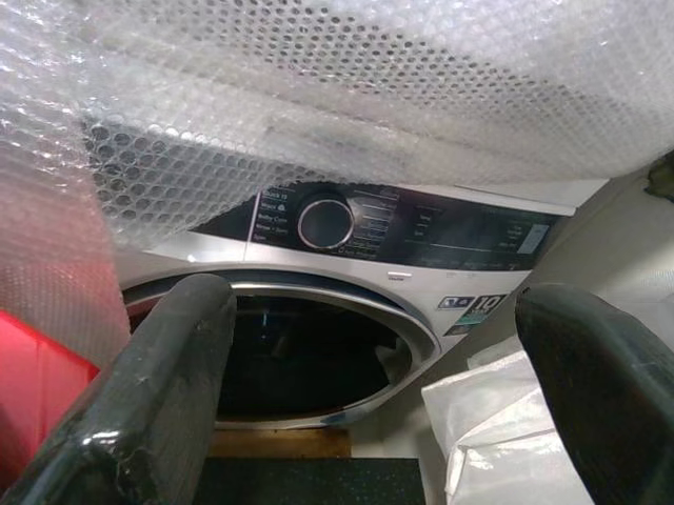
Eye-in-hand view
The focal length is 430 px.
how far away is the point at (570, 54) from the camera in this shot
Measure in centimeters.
Its depth is about 23.0 centimeters.

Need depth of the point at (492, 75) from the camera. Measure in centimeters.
23.7 centimeters, roughly.

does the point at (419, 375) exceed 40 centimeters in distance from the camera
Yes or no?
yes

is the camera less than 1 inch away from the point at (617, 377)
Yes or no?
no

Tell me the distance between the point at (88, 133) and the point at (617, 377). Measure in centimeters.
Somewhere around 24.9 centimeters.

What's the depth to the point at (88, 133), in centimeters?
21.9 centimeters from the camera.

